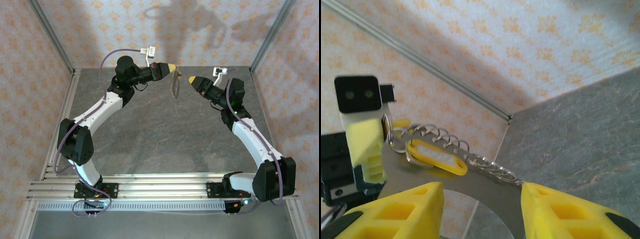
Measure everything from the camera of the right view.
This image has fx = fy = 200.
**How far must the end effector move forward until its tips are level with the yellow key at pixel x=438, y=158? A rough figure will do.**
5 cm

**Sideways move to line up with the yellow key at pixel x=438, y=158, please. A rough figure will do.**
Left 3 cm

